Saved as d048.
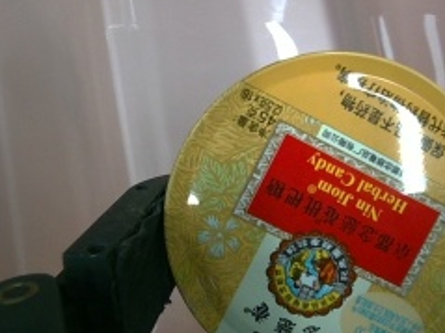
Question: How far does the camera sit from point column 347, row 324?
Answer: 3.1 inches

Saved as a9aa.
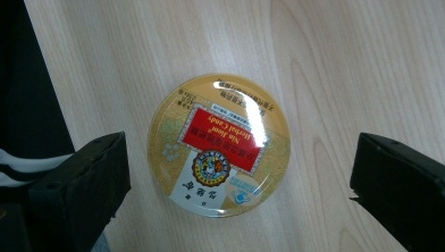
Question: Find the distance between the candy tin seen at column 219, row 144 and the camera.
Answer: 4.5 inches

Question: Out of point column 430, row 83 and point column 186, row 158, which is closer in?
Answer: point column 186, row 158

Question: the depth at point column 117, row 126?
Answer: 5.3 inches

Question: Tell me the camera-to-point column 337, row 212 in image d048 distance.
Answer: 3.0 inches

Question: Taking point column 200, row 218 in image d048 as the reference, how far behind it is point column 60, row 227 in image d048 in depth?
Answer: 2.3 inches

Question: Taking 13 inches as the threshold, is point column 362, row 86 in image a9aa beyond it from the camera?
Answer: no

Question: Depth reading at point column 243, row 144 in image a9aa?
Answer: 4.6 inches

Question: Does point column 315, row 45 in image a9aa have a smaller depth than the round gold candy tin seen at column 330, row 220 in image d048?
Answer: no

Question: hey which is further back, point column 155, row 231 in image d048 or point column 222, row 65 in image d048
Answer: point column 222, row 65 in image d048

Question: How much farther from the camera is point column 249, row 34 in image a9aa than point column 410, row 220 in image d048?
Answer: 2.7 inches

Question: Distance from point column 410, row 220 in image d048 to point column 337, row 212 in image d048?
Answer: 0.6 inches

